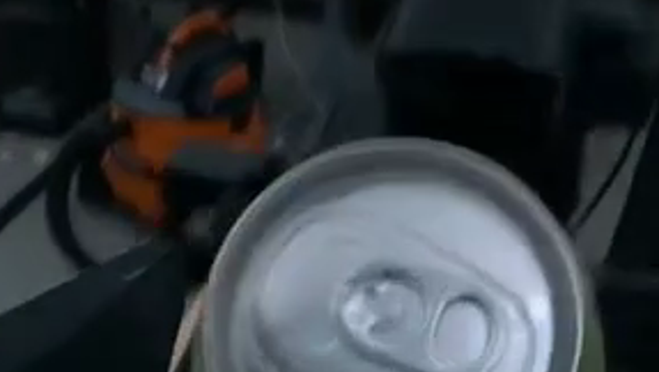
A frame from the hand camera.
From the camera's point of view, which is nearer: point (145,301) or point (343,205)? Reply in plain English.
Between point (145,301) and point (343,205), the lens is nearest to point (145,301).
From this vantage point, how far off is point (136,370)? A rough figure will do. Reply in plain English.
From the lens, point (136,370) is about 9 centimetres away.
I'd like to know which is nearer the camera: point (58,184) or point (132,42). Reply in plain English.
Between point (132,42) and point (58,184), the nearer to the camera turns out to be point (58,184).
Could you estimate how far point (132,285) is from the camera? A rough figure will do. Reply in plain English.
Point (132,285) lies at roughly 9 centimetres from the camera.
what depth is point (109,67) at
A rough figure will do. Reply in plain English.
Relative to the camera, point (109,67) sits at a depth of 311 centimetres.
